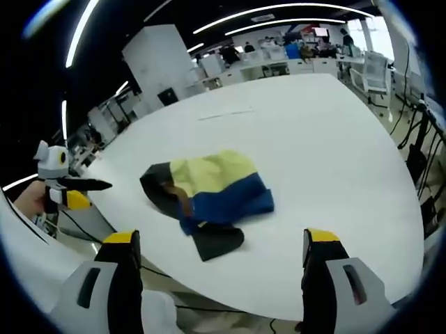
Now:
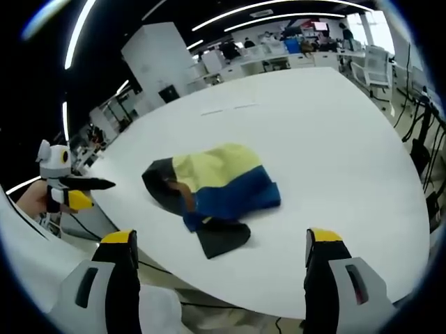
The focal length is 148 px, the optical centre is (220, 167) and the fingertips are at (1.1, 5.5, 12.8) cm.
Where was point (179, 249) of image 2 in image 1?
[175, 252]
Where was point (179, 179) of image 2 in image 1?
[176, 184]
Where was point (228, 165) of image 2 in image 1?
[225, 171]
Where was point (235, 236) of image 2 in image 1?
[230, 240]
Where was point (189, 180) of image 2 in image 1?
[186, 185]
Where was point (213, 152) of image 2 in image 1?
[210, 158]
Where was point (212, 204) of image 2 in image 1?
[208, 209]
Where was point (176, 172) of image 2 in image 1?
[173, 176]
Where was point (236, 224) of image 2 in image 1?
[231, 228]
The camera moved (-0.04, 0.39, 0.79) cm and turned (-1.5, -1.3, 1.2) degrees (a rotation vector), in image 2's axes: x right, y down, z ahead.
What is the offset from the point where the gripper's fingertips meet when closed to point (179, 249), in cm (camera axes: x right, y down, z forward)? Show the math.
In image 1: (175, 252)
Lens distortion: too large to triangulate
Depth ≈ 22.4 cm
Right of the camera ≈ -7.3 cm
Down from the camera ≈ 14.5 cm
From the fingertips = (right, down, depth) - fingertips = (-7.3, 14.5, 22.4) - (1.1, 5.5, 12.8) = (-8.4, 9.0, 9.6) cm
Is that point where the fingertips would close? no
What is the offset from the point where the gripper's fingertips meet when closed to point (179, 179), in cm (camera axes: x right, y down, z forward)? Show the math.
In image 1: (176, 184)
Lens distortion: small
With the camera's turn undone = (176, 184) rotated by (1.5, 1.3, -1.2) degrees = (180, 181)
Shift in y = 181 - 179 = 2 px, too small to triangulate
Depth ≈ 32.1 cm
Right of the camera ≈ -9.2 cm
Down from the camera ≈ 2.8 cm
From the fingertips = (right, down, depth) - fingertips = (-9.2, 2.8, 32.1) - (1.1, 5.5, 12.8) = (-10.3, -2.7, 19.3) cm
Is that point where the fingertips would close? no
